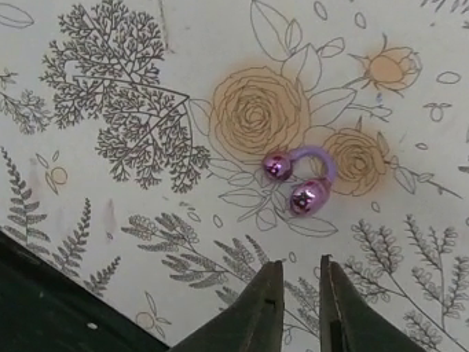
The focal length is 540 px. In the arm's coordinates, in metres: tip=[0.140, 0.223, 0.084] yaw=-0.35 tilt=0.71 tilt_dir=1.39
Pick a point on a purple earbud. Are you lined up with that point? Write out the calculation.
Purple earbud: pixel (310, 197)
Where the gripper would land if lowered vertically: (328, 219)
Error right in the image ≈ -0.005 m
Error up in the image ≈ 0.011 m
Image right, in the arm's axes = (cos(yaw), sin(yaw)) = (cos(-0.35), sin(-0.35)) = (0.939, -0.343)
Image up, in the arm's axes = (-sin(yaw), cos(yaw)) = (0.343, 0.939)
Move = error right × image right + error up × image up = -0.005 × (0.939, -0.343) + 0.011 × (0.343, 0.939) = (-0.001, 0.012) m
Goal = tip + move = (0.140, 0.223) + (-0.001, 0.012) = (0.139, 0.235) m
Distance to move = √((-0.001)² + 0.012²) = 0.012 m
Lined up (within 0.02 m)? 0.012 < 0.02, so yes
